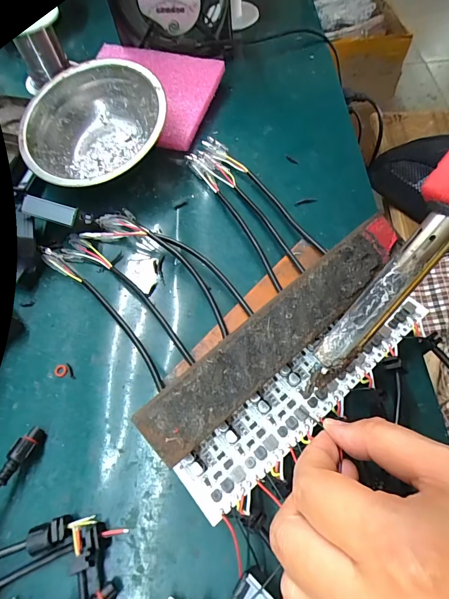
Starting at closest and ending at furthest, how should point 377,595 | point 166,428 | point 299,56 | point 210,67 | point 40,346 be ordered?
point 377,595, point 166,428, point 40,346, point 210,67, point 299,56

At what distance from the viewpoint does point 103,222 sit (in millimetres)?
277

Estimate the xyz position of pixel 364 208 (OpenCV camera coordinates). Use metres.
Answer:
(0.112, -0.073, 0.277)

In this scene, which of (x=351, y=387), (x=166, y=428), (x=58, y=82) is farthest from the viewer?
(x=58, y=82)

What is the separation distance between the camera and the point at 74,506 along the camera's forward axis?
199mm

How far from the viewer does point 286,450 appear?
0.186 meters

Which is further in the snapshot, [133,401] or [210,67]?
[210,67]

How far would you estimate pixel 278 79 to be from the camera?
1.207 ft

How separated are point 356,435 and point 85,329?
19.0 centimetres

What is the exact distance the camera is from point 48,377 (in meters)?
0.235

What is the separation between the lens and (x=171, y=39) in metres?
0.364

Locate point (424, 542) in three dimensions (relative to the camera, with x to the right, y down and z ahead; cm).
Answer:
(6.0, 7.3, 10.3)

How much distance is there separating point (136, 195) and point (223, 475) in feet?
0.779

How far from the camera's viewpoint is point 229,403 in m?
0.180

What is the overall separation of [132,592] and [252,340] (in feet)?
0.476

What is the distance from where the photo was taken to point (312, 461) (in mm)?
151

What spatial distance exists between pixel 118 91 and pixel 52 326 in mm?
227

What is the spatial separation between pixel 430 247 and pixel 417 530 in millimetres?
106

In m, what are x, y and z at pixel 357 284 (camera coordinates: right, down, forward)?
(0.079, -0.009, 0.205)

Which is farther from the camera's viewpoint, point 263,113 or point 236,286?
point 263,113

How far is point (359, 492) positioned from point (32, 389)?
0.209m

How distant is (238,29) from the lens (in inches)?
16.35

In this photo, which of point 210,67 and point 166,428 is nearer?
point 166,428
